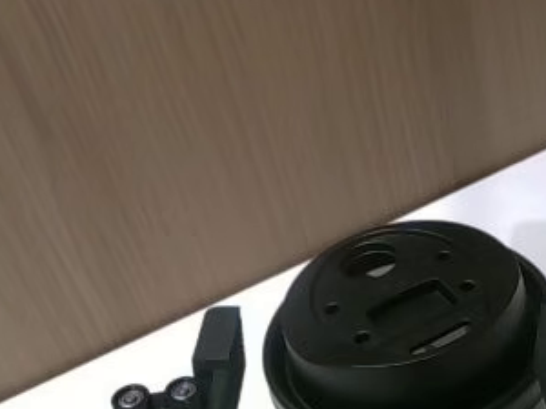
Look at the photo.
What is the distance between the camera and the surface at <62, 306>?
Approximately 39.1 centimeters.

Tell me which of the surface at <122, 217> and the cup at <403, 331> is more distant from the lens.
Farther: the surface at <122, 217>

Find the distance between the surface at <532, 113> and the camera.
Looks like 44.5 centimeters.

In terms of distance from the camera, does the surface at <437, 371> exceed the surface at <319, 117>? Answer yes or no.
No

